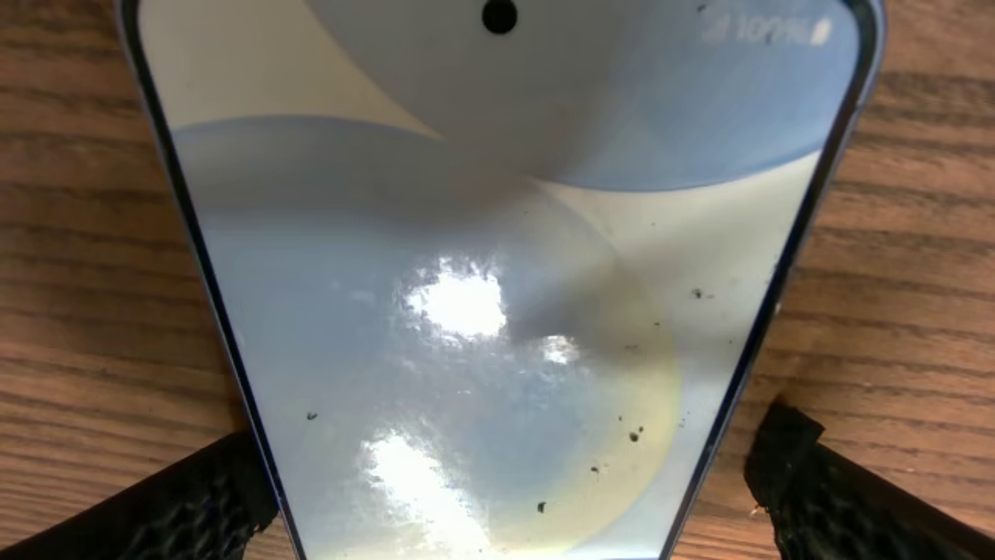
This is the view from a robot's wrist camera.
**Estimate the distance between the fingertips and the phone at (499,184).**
The separation between the fingertips and the phone at (499,184) measures 5.6 cm.

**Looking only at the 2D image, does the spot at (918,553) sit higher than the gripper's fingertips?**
No.

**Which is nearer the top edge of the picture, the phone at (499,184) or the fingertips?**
The phone at (499,184) is closer to the top edge than the fingertips.

